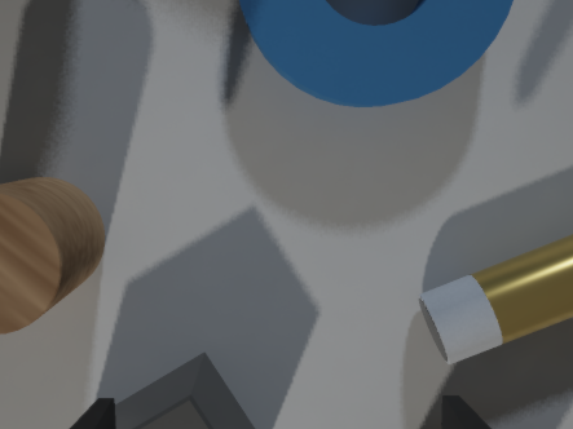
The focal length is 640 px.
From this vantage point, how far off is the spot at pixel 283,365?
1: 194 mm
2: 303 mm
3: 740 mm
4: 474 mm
1
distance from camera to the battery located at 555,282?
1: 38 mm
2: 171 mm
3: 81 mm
2
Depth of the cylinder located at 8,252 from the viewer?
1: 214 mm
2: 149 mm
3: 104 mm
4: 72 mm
2
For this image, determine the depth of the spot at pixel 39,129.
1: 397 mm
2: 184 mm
2
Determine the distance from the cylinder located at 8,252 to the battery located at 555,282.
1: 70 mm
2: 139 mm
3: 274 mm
2
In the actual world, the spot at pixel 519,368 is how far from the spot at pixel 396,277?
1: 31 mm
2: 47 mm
2
